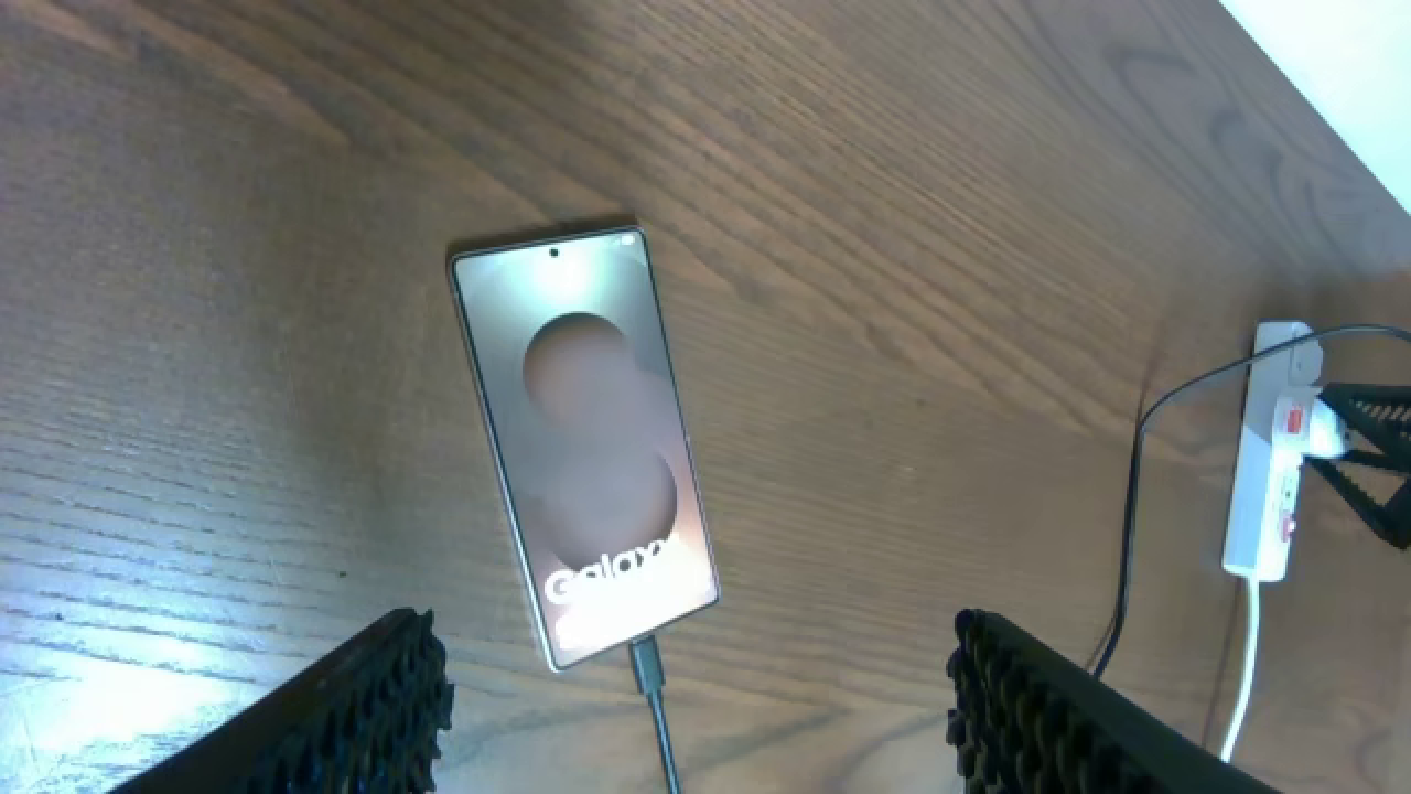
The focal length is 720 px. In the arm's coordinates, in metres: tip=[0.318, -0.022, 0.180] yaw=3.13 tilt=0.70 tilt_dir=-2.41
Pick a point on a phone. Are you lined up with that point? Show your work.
Phone: at (556, 296)
Going straight down, the gripper lands at: (427, 488)
Gap right in the picture ≈ 0.043 m
Gap up in the picture ≈ 0.071 m
Picture right, in the arm's axes = (cos(yaw), sin(yaw)) = (cos(3.13), sin(3.13)) = (-1.000, 0.012)
Picture up, in the arm's axes = (-sin(yaw), cos(yaw)) = (-0.012, -1.000)
Move = gap right × picture right + gap up × picture up = 0.043 × (-1.000, 0.012) + 0.071 × (-0.012, -1.000) = (-0.044, -0.070) m
Goal = tip + move = (0.318, -0.022) + (-0.044, -0.070) = (0.274, -0.092) m
Distance to move = √((-0.044)² + (-0.070)²) = 0.083 m
Lined up (within 0.02 m)? 0.083 ≥ 0.02, so no
